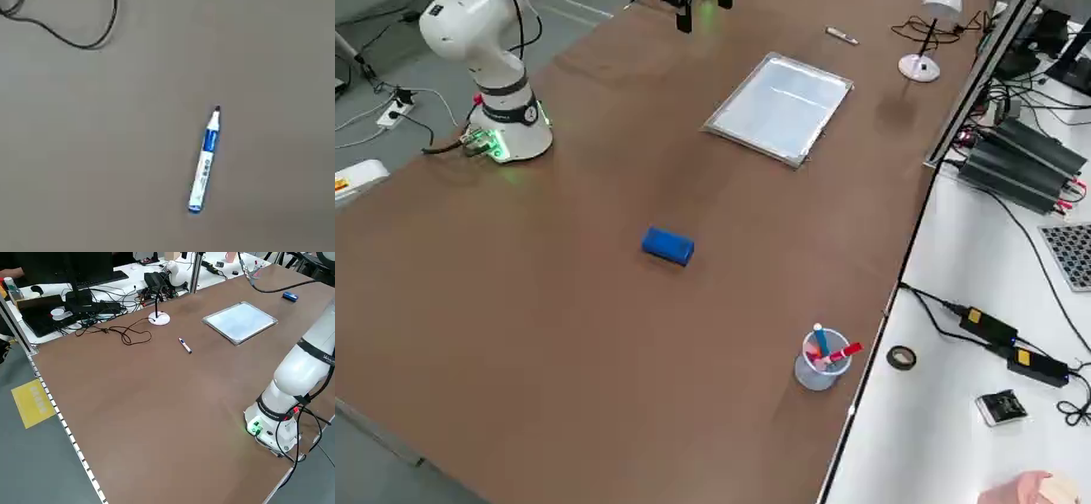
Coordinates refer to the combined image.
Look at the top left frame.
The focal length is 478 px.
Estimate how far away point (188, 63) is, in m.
0.593
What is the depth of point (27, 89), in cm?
60.6
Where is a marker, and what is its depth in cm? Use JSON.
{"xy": [204, 165], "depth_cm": 59.4}
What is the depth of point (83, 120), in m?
0.607
